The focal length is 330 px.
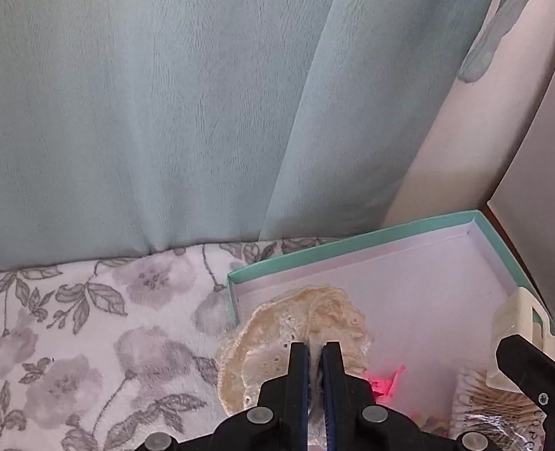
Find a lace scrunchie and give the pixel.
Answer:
[296,328]

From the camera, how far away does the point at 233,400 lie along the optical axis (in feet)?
0.40

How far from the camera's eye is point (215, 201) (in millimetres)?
263

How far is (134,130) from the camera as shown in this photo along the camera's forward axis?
20.0 centimetres

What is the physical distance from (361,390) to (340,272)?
177mm

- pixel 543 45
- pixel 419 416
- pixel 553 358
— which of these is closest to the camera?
pixel 553 358

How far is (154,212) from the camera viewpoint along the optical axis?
258mm

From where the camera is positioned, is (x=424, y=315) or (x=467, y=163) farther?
(x=467, y=163)

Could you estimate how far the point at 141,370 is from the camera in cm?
21.4

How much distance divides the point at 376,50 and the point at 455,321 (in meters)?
0.20

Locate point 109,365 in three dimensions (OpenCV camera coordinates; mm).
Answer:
(-135, 104, 214)

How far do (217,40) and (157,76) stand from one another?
0.04m

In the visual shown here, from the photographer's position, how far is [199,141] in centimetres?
21.6

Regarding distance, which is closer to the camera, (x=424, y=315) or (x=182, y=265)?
(x=424, y=315)

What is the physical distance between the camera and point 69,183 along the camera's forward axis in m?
0.22

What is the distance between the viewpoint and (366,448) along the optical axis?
6.0cm

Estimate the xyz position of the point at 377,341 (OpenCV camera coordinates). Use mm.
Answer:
(72, 83, 216)

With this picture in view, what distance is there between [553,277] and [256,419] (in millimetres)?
290
